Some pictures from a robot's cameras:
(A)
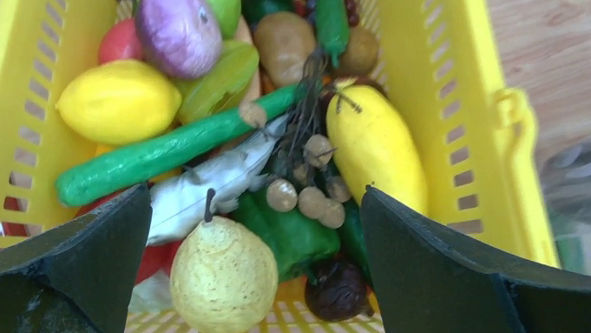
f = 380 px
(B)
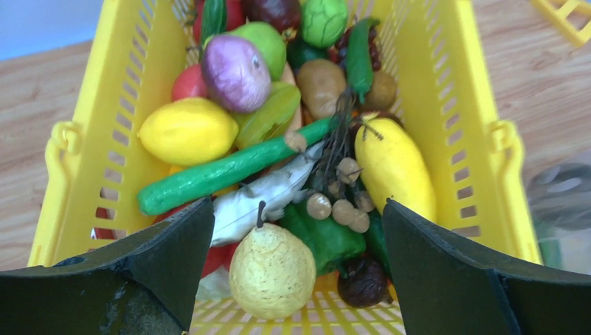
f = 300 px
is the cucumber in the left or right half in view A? Left
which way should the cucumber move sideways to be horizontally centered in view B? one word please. Right
